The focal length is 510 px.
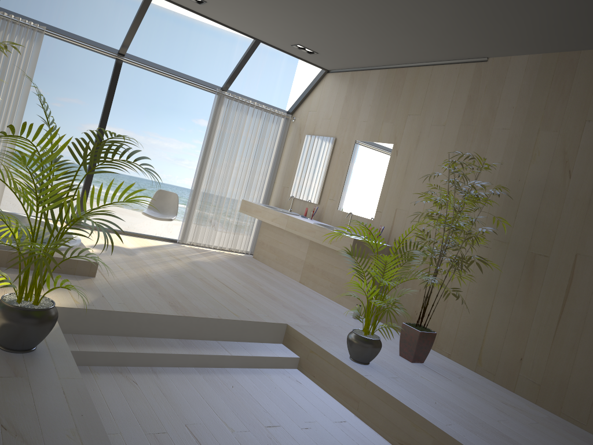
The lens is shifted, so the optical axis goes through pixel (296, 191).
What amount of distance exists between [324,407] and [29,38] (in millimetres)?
4780

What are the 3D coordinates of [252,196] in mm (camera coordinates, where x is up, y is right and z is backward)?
(-62, -613, -7193)

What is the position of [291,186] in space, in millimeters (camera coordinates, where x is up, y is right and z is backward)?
(75, -68, -7077)

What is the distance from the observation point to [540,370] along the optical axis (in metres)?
3.85

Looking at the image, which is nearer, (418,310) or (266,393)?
(266,393)

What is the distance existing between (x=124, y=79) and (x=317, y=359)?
14007 millimetres

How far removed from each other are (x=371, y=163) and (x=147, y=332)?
10.6 feet

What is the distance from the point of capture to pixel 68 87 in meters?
15.2

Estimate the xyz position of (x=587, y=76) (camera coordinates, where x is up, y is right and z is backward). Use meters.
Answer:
(0.91, 2.29, -4.03)

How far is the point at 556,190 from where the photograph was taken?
4.04 meters

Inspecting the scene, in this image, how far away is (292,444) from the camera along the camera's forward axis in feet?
9.30

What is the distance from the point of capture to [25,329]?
2415mm

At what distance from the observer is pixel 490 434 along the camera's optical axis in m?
3.00

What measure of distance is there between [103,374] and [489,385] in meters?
2.85

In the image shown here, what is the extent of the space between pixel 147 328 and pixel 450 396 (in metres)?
2.15

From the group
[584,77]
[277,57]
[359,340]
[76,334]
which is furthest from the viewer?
[277,57]

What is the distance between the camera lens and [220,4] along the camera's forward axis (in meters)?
5.32

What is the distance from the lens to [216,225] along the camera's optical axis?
6979 mm

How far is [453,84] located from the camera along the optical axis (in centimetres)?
511

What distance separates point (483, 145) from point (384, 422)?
2635 mm

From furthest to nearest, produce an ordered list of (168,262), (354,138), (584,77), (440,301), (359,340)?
1. (354,138)
2. (168,262)
3. (440,301)
4. (584,77)
5. (359,340)

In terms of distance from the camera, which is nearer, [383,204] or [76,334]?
[76,334]
